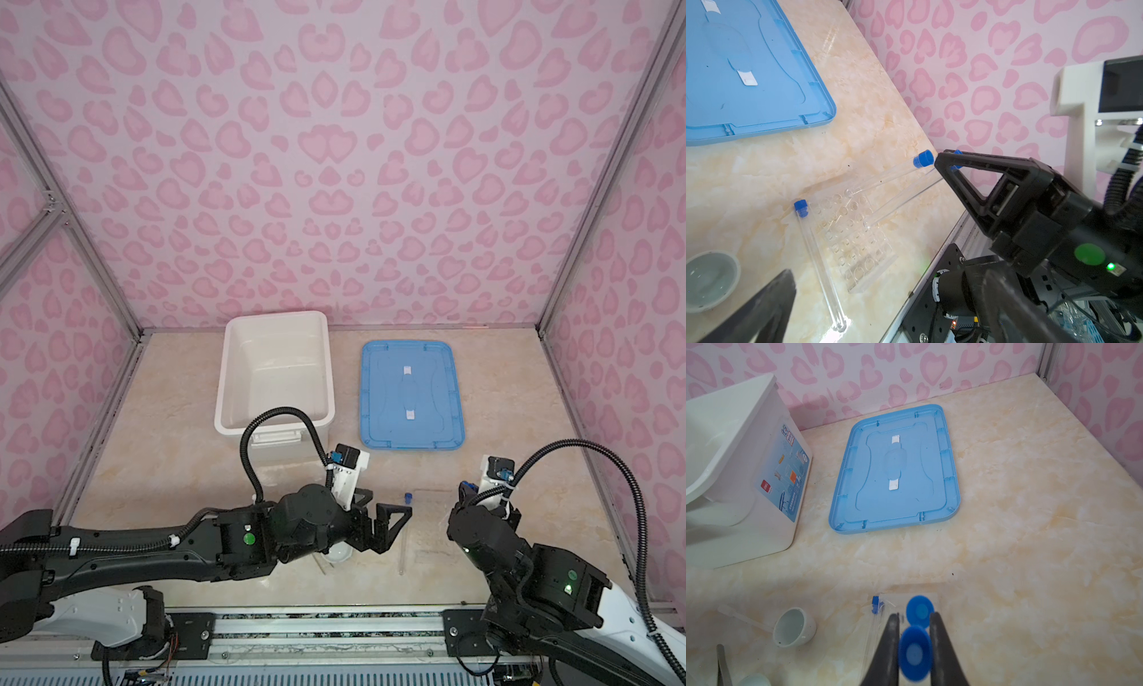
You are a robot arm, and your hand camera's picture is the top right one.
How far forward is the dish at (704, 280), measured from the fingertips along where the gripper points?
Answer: about 5.9 cm
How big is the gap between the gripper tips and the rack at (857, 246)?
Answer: about 21.2 cm
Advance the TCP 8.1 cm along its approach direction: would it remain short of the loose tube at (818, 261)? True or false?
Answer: true
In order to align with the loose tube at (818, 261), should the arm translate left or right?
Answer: left
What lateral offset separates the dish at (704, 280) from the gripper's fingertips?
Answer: 17.0 cm left
